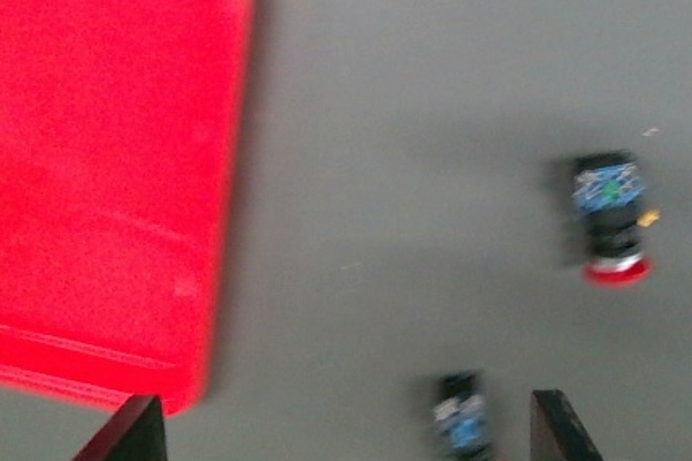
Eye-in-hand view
Query: Lateral offset direction of the red tray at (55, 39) relative to the TCP: left or right?
Result: Left.
Query: Is the red tray still farther away than 50 centimetres along the line the tool tip is pointing?
Result: No.
